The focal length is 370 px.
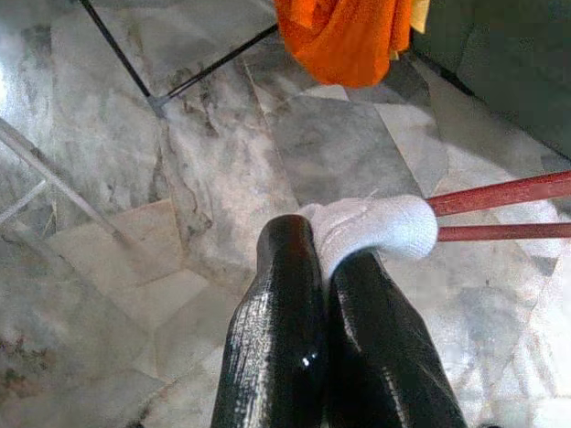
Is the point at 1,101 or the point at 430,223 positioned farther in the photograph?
the point at 1,101

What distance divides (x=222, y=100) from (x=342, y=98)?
1.082ft

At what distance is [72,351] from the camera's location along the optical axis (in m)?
0.785

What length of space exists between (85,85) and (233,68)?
1.447 ft

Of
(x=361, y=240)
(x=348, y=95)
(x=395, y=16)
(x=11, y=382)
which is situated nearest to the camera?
(x=361, y=240)

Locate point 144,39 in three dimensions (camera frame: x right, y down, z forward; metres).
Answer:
(-0.441, -0.545, 1.153)

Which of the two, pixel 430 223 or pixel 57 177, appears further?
pixel 57 177

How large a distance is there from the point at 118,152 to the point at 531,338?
3.444 feet

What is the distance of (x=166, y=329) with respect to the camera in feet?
2.590

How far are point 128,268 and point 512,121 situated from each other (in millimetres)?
972

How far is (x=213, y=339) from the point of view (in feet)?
2.544

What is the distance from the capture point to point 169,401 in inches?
28.94

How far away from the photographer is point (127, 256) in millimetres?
858

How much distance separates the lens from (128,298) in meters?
0.821

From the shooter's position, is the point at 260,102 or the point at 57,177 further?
the point at 260,102

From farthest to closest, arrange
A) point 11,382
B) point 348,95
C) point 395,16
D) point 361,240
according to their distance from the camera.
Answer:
point 348,95 → point 11,382 → point 395,16 → point 361,240

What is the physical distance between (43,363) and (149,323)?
23.1cm

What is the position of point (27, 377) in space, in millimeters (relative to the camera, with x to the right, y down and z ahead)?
(-534, 339, 771)

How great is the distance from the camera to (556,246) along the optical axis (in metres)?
0.813

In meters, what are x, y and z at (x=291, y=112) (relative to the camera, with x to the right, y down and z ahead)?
(0.016, -0.271, 0.993)

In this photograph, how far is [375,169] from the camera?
0.904 metres

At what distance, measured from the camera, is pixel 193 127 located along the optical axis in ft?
3.262

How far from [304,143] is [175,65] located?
18.93 inches
